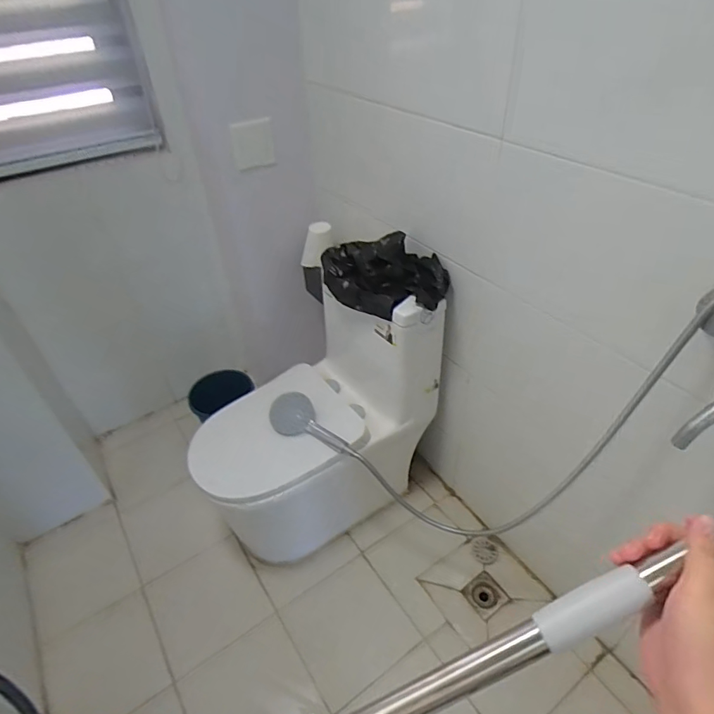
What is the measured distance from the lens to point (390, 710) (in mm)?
356

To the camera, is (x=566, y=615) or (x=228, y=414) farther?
(x=228, y=414)

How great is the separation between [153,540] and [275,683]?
1.810 feet

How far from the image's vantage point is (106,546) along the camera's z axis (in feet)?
4.87

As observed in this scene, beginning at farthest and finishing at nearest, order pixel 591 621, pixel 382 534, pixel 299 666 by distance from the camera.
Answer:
pixel 382 534 → pixel 299 666 → pixel 591 621

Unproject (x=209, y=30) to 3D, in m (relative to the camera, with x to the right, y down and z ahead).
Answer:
(-0.374, -0.832, 1.216)

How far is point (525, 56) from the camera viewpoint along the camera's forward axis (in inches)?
31.64

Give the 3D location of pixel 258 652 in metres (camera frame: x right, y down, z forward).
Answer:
(-0.274, 0.822, 1.331)

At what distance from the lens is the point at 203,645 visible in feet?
4.26

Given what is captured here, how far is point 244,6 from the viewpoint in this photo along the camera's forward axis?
121.0 cm

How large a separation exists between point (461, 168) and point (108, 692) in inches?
62.34

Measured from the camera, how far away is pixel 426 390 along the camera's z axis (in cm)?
132.4

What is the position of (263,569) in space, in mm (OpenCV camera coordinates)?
(-285, 645, 1448)

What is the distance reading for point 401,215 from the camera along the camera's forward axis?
134.6 cm

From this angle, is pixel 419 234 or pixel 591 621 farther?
pixel 419 234

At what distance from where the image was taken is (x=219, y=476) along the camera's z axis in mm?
1227

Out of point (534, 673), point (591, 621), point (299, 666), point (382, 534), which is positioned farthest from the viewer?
point (382, 534)

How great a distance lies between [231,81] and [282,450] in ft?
3.35

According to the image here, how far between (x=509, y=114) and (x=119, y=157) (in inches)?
45.29

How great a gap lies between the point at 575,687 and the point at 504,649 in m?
1.04

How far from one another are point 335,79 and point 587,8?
2.816 ft

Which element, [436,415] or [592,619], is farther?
[436,415]

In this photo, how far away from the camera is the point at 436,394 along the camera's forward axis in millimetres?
1361
